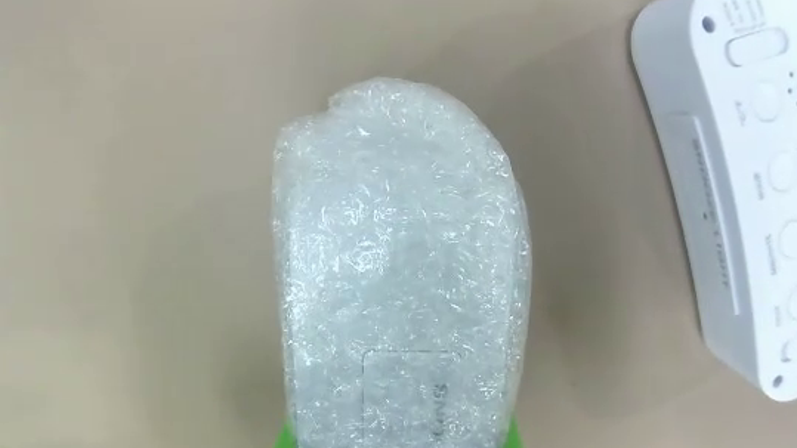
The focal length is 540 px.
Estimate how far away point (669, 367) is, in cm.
18.3
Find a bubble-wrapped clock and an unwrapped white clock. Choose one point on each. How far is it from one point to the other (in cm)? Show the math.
Bubble-wrapped clock: pixel (404, 286), depth ~ 10.4 cm
Unwrapped white clock: pixel (759, 167), depth ~ 11.8 cm
Difference across the image ~ 10.6 cm
Depth difference = 11.8 - 10.4 = 1.4 cm
Total distance = sqrt(difference across the image**2 + depth difference**2) = sqrt(10.6**2 + 1.4**2) = 10.7 cm
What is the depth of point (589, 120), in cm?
16.4
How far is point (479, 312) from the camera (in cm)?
10.4
